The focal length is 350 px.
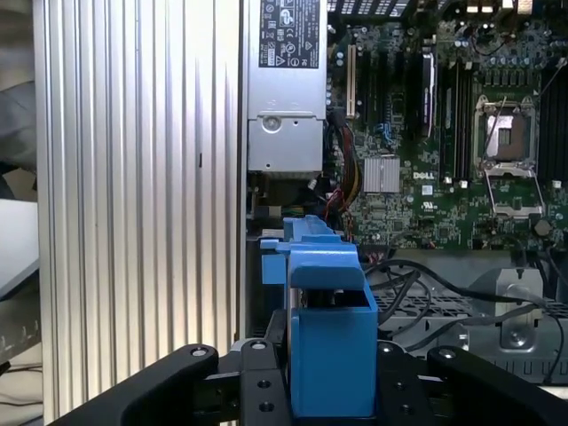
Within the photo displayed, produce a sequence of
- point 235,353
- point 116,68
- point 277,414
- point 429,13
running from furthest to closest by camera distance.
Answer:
point 116,68, point 429,13, point 235,353, point 277,414

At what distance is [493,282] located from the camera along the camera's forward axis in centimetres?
37.4

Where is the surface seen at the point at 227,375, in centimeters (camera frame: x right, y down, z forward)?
(-1.7, 4.7, 10.4)

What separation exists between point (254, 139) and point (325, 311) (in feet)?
0.723

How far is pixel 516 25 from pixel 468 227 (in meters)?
0.257

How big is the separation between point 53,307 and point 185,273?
184mm

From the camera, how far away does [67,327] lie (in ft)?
1.521

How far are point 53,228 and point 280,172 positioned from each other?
0.342m

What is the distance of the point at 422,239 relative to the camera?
0.446 meters

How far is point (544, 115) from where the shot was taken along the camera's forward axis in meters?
0.436

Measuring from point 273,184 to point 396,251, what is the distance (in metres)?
0.180

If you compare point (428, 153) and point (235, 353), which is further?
point (428, 153)

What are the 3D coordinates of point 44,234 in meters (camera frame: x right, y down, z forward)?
(-0.317, 0.023, 0.462)

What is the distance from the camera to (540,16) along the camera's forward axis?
433 millimetres

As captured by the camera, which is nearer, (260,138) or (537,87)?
(260,138)

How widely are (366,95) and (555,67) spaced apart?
0.237 m

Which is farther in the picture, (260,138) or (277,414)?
(260,138)

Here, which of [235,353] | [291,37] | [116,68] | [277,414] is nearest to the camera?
[277,414]

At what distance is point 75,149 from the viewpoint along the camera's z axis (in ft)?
1.499

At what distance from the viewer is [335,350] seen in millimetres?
99

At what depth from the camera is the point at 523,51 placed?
435mm

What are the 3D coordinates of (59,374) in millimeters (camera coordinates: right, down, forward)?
(-299, 209, 464)

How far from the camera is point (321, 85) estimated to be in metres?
0.294
